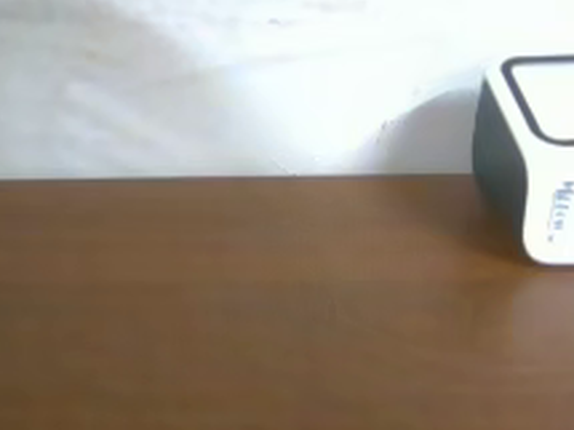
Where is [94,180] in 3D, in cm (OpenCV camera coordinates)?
(-13.9, -2.6, 62.0)

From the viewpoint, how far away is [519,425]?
40.1 cm

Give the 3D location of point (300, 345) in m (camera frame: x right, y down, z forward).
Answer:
(0.005, 0.066, 0.447)

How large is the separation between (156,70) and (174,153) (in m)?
0.06

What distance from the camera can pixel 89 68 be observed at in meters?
0.60

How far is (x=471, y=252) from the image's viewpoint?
1.797 feet

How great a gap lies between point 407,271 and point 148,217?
167 mm

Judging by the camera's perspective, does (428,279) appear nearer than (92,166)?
Yes

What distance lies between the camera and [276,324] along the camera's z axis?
46.4cm

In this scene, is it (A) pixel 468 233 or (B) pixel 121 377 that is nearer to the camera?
(B) pixel 121 377

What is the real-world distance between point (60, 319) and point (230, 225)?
0.483 ft

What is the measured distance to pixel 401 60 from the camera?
0.62 metres

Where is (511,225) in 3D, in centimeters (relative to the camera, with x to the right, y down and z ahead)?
(12.7, 0.8, 55.2)

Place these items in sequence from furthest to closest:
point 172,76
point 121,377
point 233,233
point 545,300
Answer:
1. point 172,76
2. point 233,233
3. point 545,300
4. point 121,377

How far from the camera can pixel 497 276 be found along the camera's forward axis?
52.2 centimetres

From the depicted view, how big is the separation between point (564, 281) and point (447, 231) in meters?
0.08

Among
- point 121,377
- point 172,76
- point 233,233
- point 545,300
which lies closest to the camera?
point 121,377

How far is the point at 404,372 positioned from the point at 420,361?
0.040 feet

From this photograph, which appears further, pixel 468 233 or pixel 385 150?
pixel 385 150

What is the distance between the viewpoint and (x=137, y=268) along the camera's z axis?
20.04 inches

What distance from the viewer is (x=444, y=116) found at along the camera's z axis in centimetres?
63.9

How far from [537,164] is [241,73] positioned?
202 millimetres

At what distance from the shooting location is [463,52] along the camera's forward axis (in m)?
0.62
